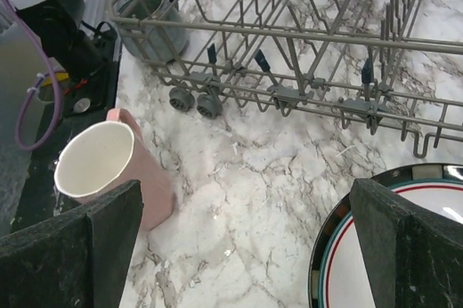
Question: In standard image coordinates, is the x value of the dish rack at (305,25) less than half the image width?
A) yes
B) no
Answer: B

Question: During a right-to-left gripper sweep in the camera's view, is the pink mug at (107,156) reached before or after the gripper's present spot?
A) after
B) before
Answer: A

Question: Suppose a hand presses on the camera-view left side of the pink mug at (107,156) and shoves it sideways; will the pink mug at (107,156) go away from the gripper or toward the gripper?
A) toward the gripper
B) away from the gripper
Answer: A

